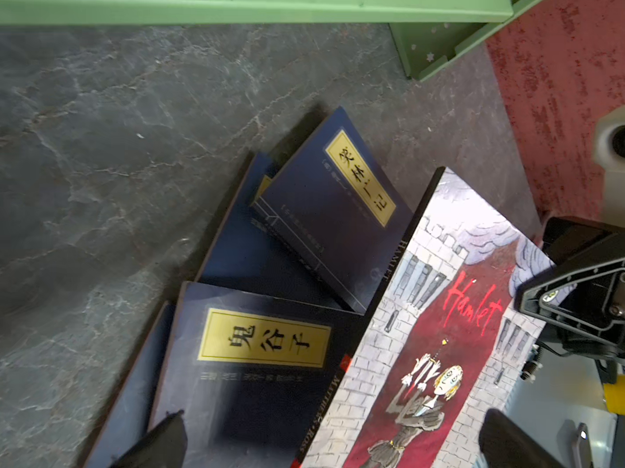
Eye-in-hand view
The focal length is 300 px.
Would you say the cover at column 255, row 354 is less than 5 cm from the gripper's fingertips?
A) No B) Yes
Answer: A
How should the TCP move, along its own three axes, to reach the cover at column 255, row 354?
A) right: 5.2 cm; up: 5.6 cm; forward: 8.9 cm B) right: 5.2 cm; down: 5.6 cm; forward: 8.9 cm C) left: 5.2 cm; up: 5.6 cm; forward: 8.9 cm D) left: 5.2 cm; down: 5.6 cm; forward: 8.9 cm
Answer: D
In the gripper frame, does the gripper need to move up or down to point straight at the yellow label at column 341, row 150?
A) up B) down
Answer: A
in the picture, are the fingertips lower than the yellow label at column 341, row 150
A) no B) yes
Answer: B
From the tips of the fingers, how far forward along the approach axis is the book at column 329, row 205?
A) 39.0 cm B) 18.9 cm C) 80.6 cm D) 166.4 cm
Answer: B
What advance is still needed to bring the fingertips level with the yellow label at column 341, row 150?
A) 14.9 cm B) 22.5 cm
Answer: B
